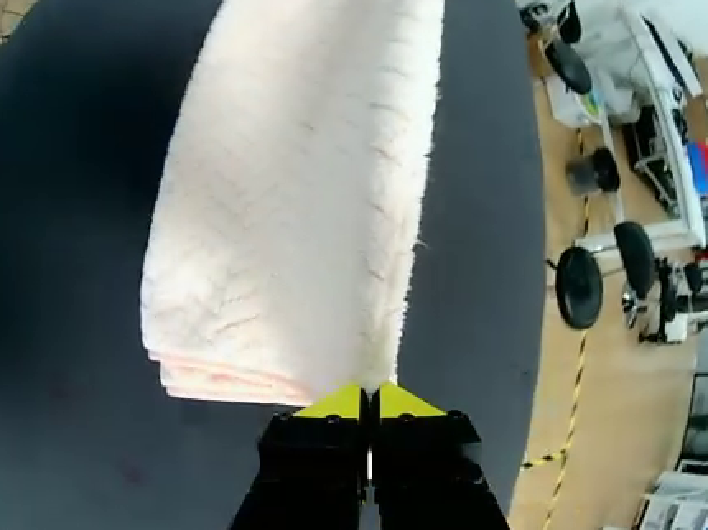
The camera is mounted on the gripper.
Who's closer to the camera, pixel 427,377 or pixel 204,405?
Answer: pixel 204,405
